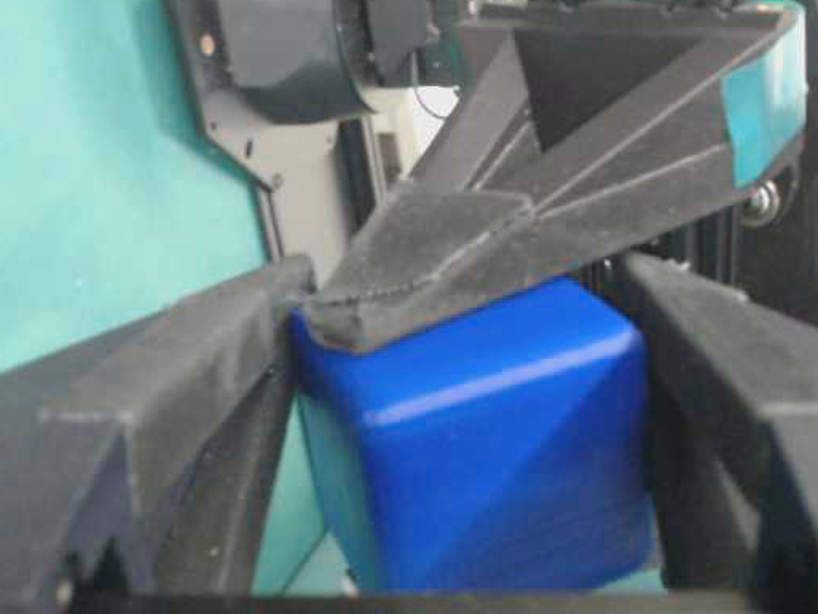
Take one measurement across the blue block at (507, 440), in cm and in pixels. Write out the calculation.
Physical span ≈ 4.3 cm
Edge pixels: (315, 462), (643, 425)
Apparent span = √((643 − 315)² + (462 − 425)²) = 330 px
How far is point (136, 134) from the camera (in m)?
0.49
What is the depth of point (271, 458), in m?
0.14
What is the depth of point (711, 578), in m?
0.12
